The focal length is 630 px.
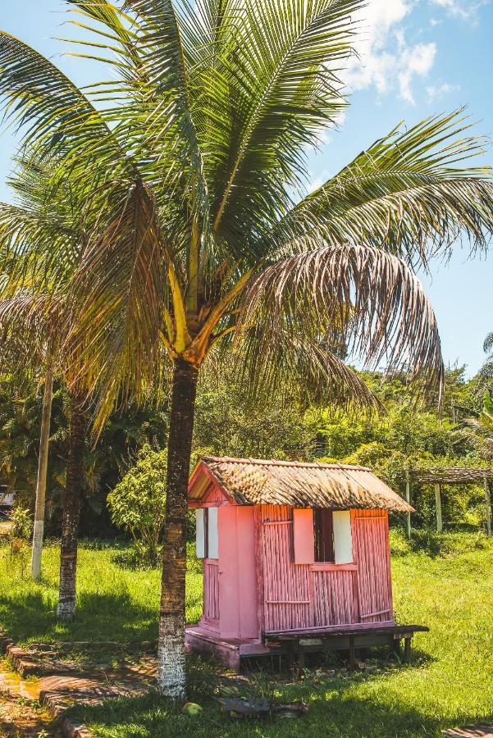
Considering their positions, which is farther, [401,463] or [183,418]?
[401,463]

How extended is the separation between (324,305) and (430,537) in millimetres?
15672

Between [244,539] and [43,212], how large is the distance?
16.5 feet

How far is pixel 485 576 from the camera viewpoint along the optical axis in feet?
50.5

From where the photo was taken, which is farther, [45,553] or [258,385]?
[45,553]

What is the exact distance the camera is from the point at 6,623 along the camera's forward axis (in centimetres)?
1024

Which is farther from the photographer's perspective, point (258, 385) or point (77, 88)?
point (258, 385)

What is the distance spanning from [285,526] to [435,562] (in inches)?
377

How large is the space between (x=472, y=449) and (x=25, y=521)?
61.5 ft

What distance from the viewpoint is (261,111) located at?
614 cm

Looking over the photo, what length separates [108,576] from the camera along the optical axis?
1522 cm

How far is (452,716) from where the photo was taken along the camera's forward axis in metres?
5.99

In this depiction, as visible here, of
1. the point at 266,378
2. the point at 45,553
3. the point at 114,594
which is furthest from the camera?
the point at 45,553

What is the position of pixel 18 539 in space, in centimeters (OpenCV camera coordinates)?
(-595, 446, 1650)

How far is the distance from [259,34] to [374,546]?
727 cm

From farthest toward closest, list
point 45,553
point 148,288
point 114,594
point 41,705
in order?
point 45,553, point 114,594, point 41,705, point 148,288

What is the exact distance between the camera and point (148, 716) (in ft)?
18.9

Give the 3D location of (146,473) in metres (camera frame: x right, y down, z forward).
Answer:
(-2.70, 2.82, 17.05)

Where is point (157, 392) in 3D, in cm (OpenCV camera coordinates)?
(-134, 35, 956)

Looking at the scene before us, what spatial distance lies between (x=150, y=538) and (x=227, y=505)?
9582 millimetres

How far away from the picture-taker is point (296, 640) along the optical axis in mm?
8086

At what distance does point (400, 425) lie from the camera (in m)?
23.9

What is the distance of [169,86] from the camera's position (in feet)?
18.1
